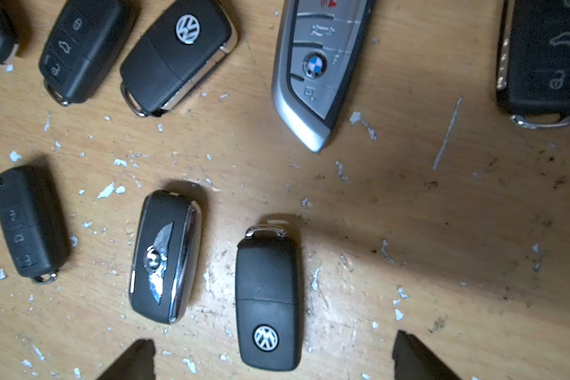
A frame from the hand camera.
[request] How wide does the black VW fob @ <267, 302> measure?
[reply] 33 millimeters
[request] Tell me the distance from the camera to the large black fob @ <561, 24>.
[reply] 109 millimeters
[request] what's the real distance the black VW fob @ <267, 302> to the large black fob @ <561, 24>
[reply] 158 millimeters
